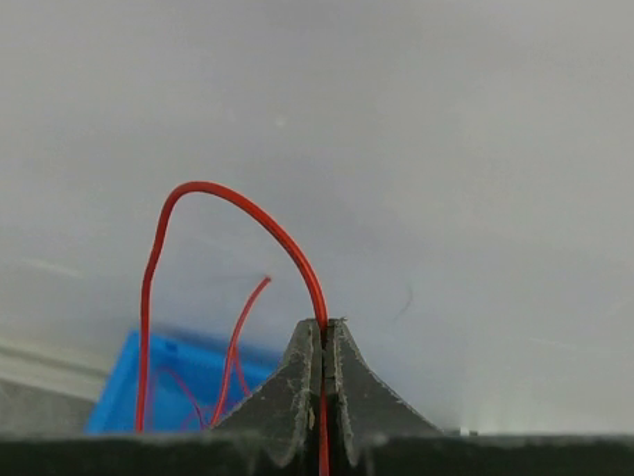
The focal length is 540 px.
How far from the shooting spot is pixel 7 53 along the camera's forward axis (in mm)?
242

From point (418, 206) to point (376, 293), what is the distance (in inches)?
3.57

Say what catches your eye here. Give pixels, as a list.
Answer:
- red cable (215,192)

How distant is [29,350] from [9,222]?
0.767ft

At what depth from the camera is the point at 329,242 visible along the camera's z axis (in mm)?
306

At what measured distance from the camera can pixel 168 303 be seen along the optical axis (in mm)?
414

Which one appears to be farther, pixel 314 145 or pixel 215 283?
pixel 215 283

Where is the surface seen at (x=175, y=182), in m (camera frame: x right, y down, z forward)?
(-0.075, -0.029, 0.291)

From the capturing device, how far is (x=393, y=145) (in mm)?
238

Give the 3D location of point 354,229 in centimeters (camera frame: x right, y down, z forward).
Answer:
(2.0, -0.4, 29.3)

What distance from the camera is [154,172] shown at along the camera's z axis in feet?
0.945

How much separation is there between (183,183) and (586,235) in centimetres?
20.4

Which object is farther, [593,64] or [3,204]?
[3,204]

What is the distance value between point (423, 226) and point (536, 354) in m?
0.156

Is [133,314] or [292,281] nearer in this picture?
[292,281]

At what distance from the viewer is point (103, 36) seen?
0.734ft

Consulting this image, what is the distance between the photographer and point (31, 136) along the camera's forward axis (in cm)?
28.5

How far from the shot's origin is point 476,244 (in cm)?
28.1
